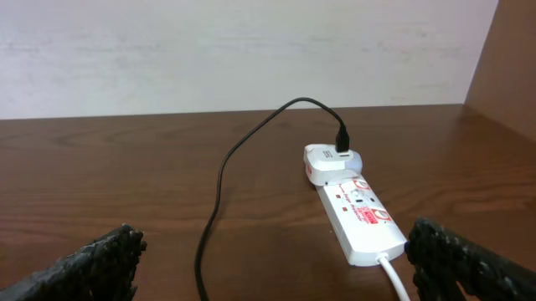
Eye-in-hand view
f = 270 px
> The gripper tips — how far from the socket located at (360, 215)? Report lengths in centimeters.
23.7
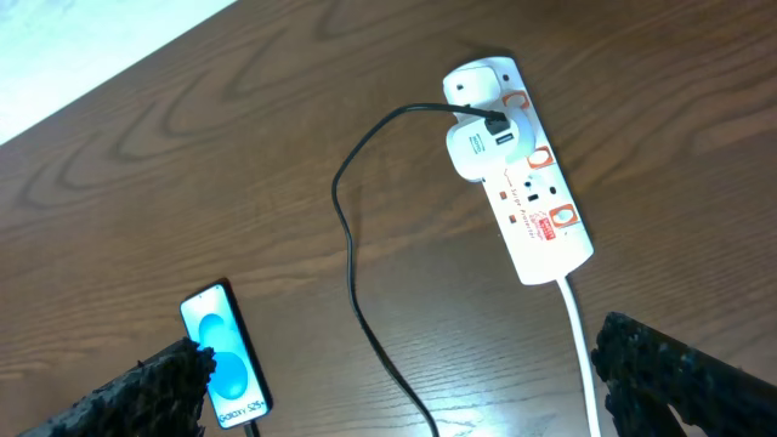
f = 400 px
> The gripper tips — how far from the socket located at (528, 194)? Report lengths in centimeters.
28.2
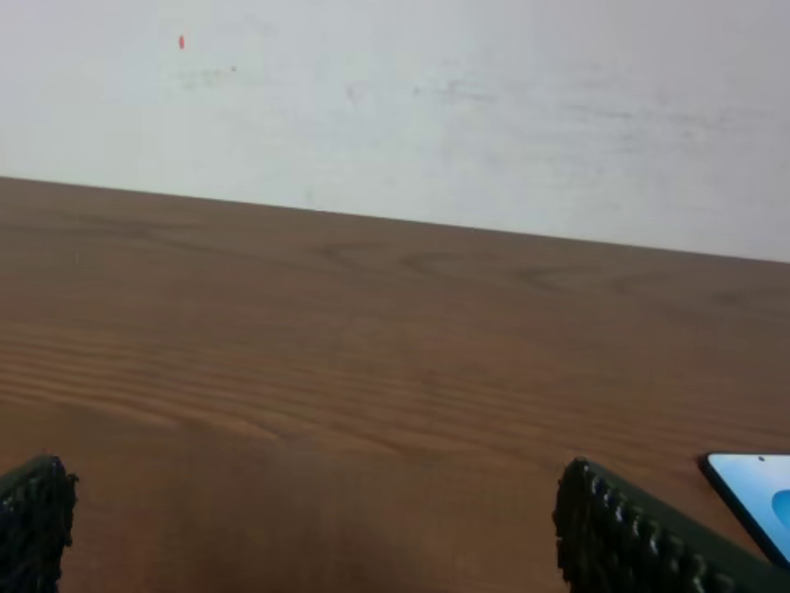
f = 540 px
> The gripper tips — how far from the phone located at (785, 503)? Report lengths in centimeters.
34.6
